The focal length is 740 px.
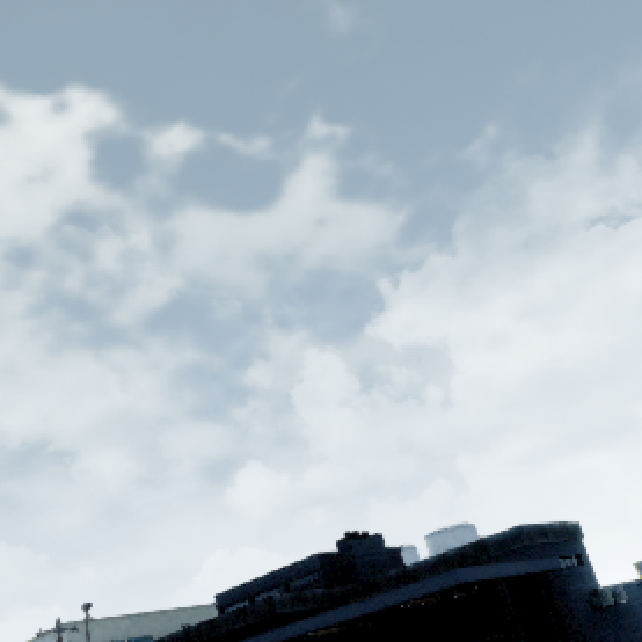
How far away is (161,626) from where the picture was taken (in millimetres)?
42986

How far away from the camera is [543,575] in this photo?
22.0 metres

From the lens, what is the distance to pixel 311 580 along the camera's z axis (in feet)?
95.5

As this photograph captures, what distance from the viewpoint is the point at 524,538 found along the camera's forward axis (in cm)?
2345

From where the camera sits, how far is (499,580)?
66.3ft

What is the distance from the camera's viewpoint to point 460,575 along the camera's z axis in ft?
62.3

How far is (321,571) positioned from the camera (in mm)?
28644
